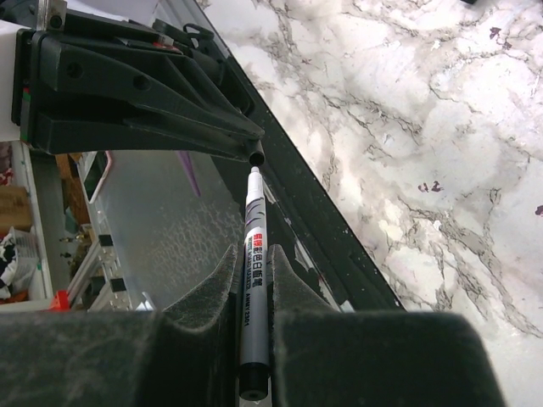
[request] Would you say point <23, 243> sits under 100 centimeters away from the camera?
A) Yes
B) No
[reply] B)
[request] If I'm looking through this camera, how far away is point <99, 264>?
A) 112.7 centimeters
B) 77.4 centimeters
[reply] B)
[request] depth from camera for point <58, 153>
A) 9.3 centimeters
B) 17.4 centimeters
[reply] B)
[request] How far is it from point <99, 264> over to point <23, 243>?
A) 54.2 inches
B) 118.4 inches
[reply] A)
